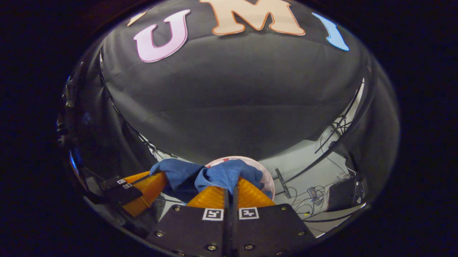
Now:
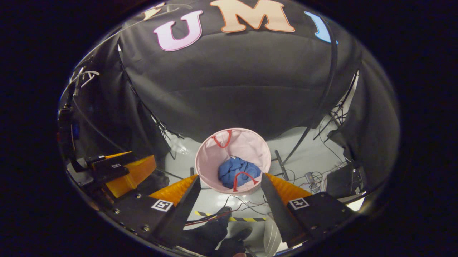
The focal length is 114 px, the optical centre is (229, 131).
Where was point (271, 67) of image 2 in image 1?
[277, 82]
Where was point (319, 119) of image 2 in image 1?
[321, 131]
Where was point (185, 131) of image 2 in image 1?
[177, 152]
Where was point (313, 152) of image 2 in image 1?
[315, 167]
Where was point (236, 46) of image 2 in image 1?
[232, 54]
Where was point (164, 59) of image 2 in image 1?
[145, 73]
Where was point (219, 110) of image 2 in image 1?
[213, 133]
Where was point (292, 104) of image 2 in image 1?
[297, 123]
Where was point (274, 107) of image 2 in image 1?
[277, 128]
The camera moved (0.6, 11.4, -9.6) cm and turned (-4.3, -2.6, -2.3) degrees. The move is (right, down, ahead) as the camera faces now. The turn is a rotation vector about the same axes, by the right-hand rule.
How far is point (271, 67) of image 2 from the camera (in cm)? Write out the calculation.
Match in image 1: (277, 82)
Lens distortion: too large to triangulate
Depth ≈ 44.2 cm
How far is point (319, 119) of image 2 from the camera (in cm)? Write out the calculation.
Match in image 1: (321, 131)
Lens distortion: too large to triangulate
Depth ≈ 90.5 cm
